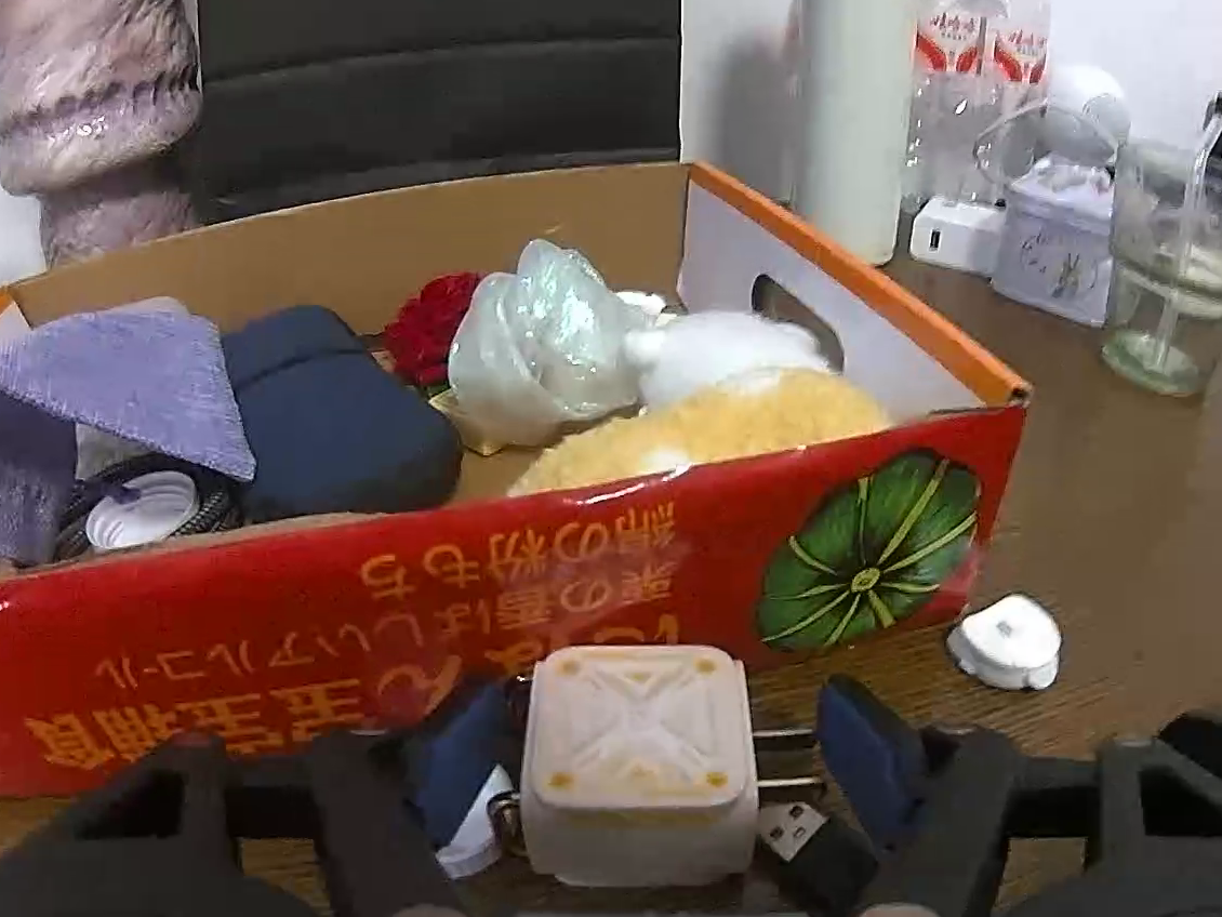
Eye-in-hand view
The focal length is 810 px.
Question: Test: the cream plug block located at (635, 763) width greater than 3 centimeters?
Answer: Yes

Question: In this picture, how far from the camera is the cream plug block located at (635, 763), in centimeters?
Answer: 13.7 centimeters

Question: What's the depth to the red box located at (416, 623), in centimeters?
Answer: 14.5 centimeters

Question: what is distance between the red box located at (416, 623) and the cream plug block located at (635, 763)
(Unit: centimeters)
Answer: 4.8 centimeters

